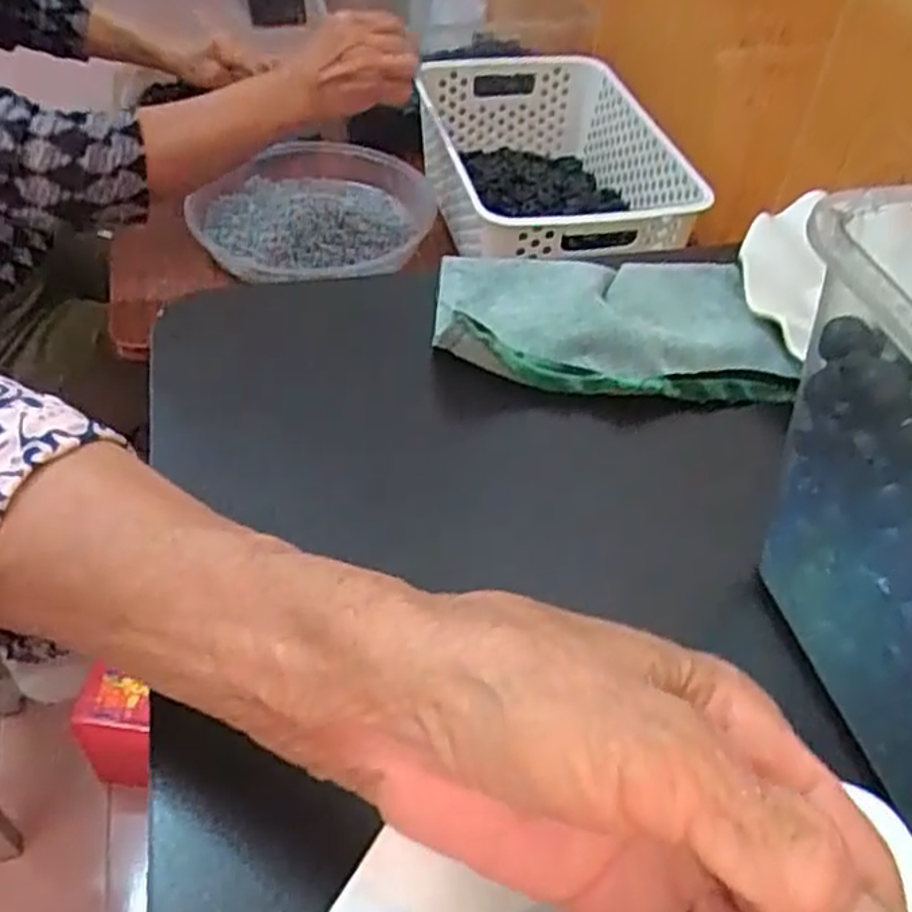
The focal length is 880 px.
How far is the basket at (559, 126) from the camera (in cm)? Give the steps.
Endpoints: (427, 178), (704, 178)
Physical size: about 27.2 cm
Apparent size = 704 - 427 = 277 px
Depth = focal length * physical size / apparent size = 880 * 27.2 / 277 = 86.4 cm
